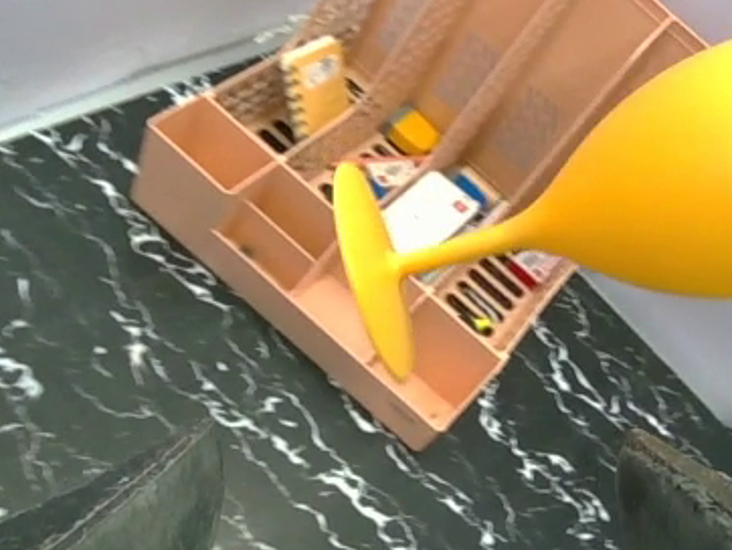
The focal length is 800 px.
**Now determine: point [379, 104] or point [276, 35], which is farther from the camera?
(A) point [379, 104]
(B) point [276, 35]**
B

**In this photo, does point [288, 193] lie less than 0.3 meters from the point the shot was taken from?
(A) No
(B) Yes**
A

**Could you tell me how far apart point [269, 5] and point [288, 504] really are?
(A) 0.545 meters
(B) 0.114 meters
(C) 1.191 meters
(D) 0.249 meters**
A

